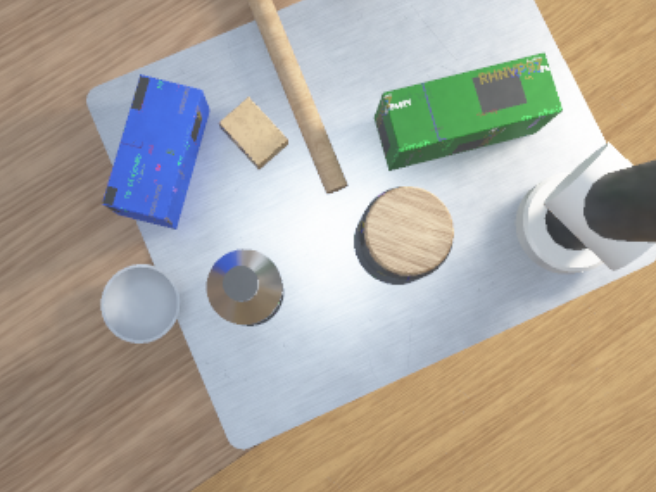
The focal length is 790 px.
The camera is separated from the box at (157, 152) by 75.8 cm.
The estimated distance from the box at (157, 152) to the bowl at (140, 302) is 16.0 cm.
The Euclidean distance from the surface at (555, 239) to the surface at (408, 135) measures 18.5 cm.
The segment joining the surface at (320, 68) and the surface at (258, 0) has a length of 9.6 cm.
Taking depth into account, the surface at (138, 185) and the surface at (175, 99) are 9.2 cm apart.
The distance between the lens and the bowl at (140, 302) is 80.9 cm.
